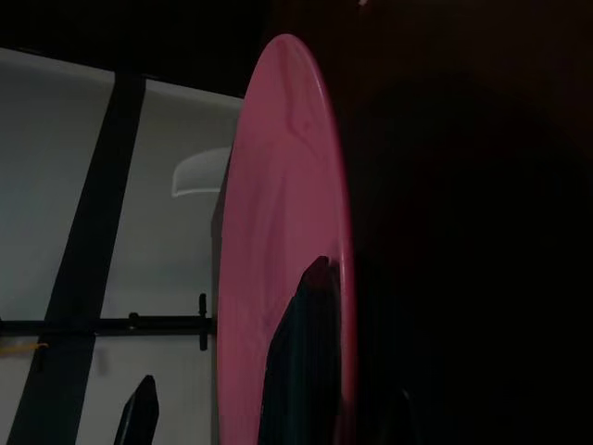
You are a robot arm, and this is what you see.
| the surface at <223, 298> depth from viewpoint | 26.2 centimeters |
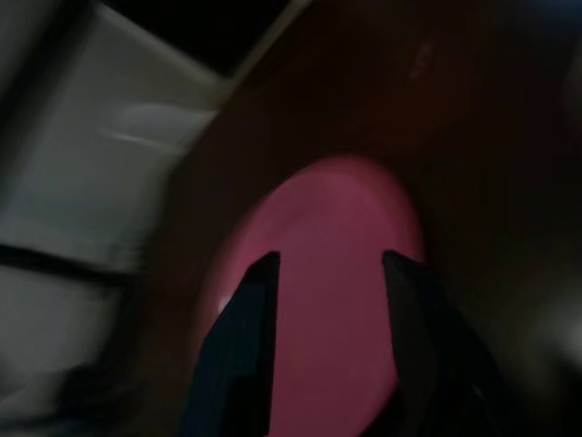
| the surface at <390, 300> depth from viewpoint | 9.9 centimeters |
